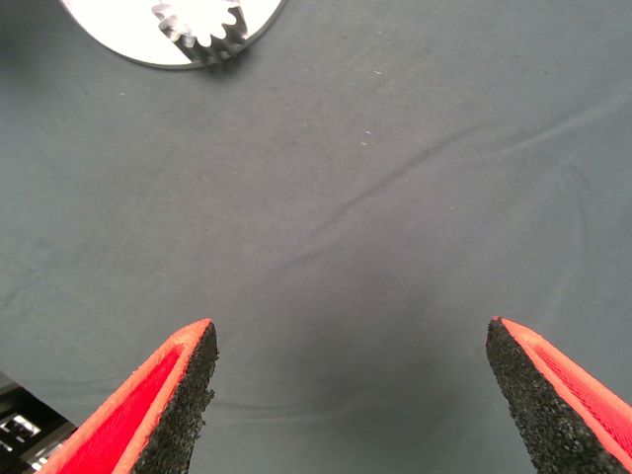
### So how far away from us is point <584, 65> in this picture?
21.3 cm.

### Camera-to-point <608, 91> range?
21.4 cm.

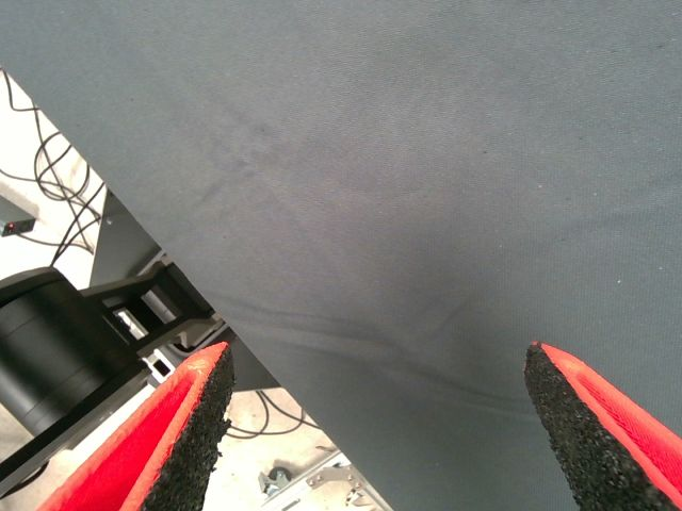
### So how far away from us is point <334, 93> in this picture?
17.8 cm.

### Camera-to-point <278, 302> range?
20.9 cm.

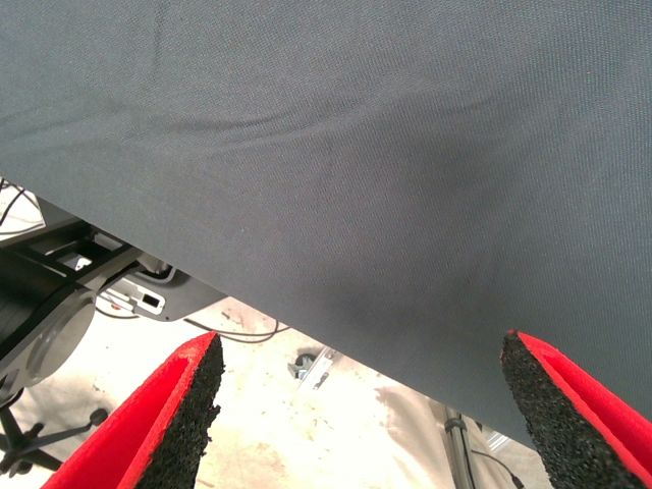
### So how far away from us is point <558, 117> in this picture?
14.9 cm.

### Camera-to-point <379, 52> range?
14.4 cm.

